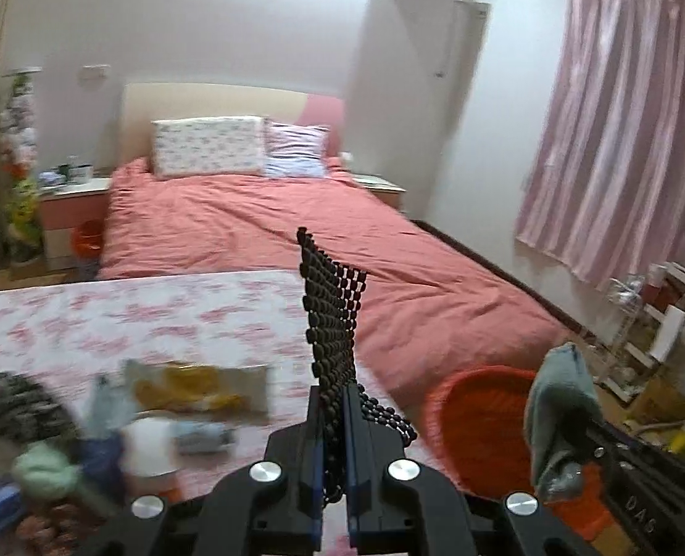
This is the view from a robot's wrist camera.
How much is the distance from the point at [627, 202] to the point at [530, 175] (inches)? 29.3 in.
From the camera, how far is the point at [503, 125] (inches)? 103.5 in.
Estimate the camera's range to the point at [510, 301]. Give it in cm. 127.7 cm.
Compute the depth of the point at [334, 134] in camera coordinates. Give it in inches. 98.0 in.
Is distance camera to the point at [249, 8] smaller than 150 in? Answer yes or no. Yes.
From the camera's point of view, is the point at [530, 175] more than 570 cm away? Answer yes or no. No.
